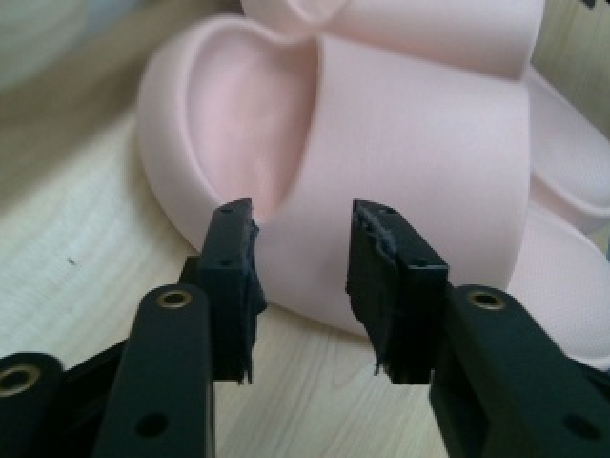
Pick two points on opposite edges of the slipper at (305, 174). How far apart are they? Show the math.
Actual span ~ 13.8 cm
Endpoints: (138, 134), (526, 228)
Apparent span = sqrt((526 - 138)**2 + (228 - 134)**2) = 399 px
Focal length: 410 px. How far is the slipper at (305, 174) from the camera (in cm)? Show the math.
Depth = focal length * actual span / apparent span = 410 * 13.8 / 399 = 14.2 cm
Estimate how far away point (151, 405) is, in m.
0.052
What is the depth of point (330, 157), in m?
0.133
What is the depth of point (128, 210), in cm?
16.1
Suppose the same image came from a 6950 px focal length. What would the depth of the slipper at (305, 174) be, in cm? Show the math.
Depth = focal length * actual span / apparent span = 6950 * 13.8 / 399 = 240.4 cm
